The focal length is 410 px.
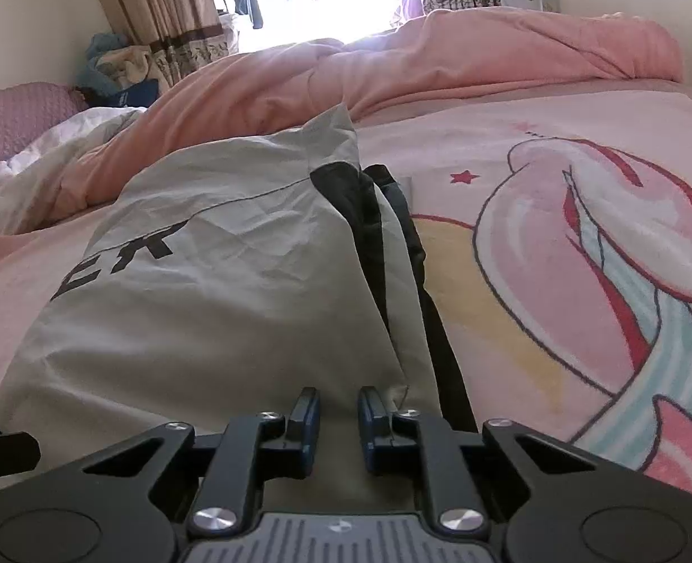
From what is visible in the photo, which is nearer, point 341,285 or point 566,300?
point 341,285

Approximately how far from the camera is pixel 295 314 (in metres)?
0.170

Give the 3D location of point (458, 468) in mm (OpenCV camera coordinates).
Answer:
(21, 34, 70)

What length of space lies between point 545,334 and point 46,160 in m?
0.977

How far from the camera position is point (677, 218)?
239 mm

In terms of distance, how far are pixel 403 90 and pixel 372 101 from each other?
0.063 metres

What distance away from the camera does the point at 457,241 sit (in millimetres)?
271

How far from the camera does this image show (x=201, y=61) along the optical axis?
2061 millimetres

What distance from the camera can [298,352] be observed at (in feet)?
0.511

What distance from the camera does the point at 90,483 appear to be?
56 millimetres

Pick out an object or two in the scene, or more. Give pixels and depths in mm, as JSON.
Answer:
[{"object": "white duvet", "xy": [28, 169], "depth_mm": 718}]

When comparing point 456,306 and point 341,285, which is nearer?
point 341,285

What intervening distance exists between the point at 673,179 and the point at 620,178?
0.058 metres

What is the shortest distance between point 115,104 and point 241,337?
2.453 meters

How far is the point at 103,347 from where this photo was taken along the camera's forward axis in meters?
0.161

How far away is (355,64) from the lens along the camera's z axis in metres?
0.735

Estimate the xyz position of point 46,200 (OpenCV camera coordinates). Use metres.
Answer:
(-0.629, -0.179, 0.712)

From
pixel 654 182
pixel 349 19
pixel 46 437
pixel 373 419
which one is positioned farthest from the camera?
pixel 349 19
